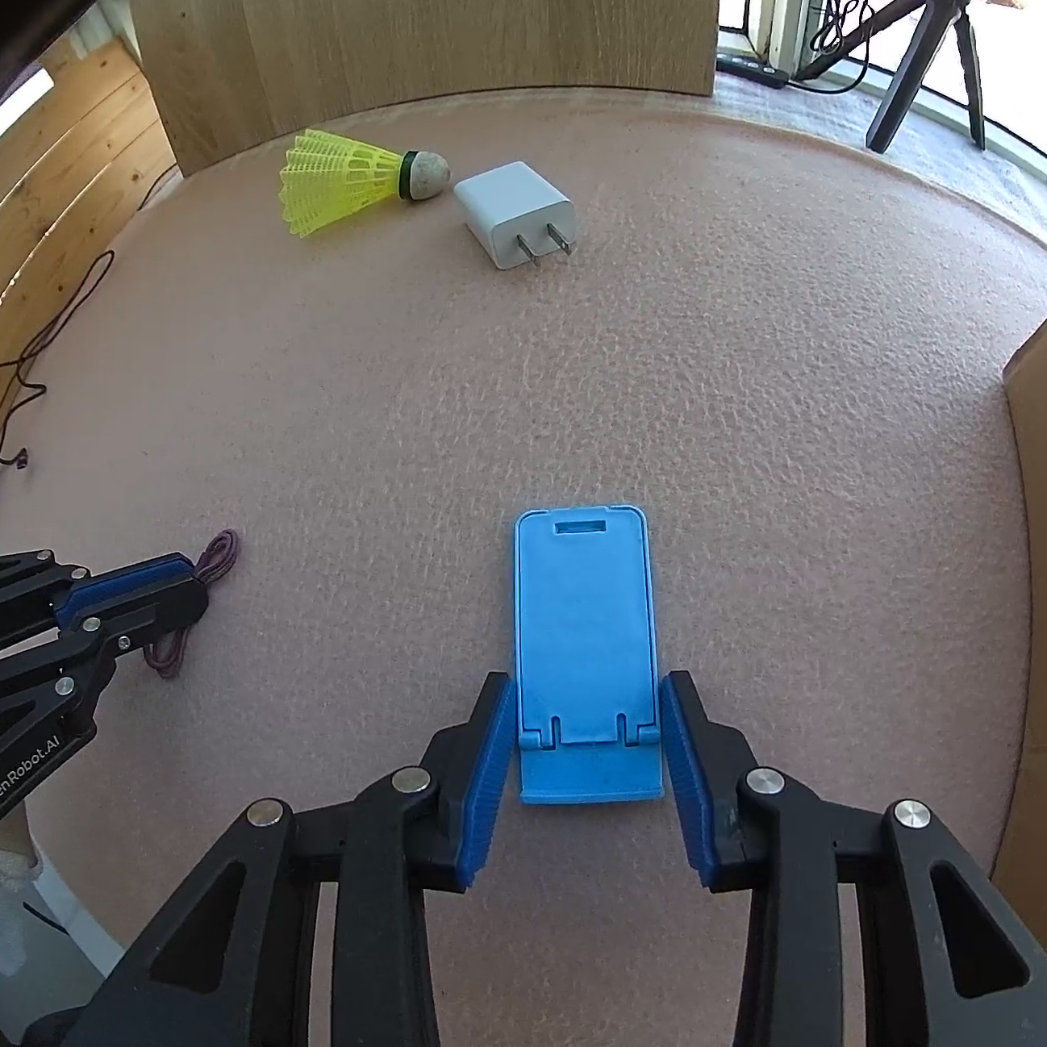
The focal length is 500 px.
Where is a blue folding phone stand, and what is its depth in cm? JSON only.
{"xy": [584, 628], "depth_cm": 12.5}
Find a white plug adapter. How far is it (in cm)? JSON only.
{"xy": [516, 213], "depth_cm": 15.1}
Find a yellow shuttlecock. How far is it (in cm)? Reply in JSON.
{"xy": [350, 181], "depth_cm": 16.5}
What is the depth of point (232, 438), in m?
0.161
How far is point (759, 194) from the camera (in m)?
0.179
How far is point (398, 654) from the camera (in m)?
0.134
